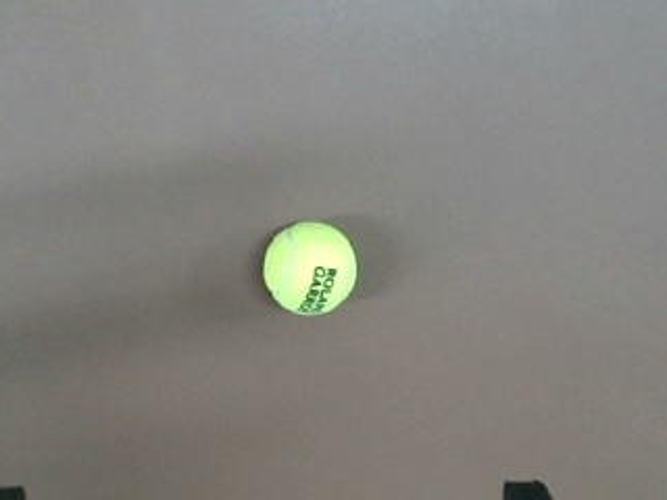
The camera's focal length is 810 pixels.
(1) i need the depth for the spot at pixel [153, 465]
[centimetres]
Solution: Roughly 67.8 centimetres.
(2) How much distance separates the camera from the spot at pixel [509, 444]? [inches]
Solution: The spot at pixel [509, 444] sits about 26.7 inches away.
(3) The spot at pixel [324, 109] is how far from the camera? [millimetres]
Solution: Its depth is about 602 millimetres.
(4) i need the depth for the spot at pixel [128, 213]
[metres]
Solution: The spot at pixel [128, 213] sits about 0.620 metres away.
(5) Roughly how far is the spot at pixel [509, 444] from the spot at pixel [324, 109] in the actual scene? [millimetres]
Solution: Roughly 316 millimetres in a straight line.
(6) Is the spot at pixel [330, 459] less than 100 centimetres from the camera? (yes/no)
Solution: Yes.
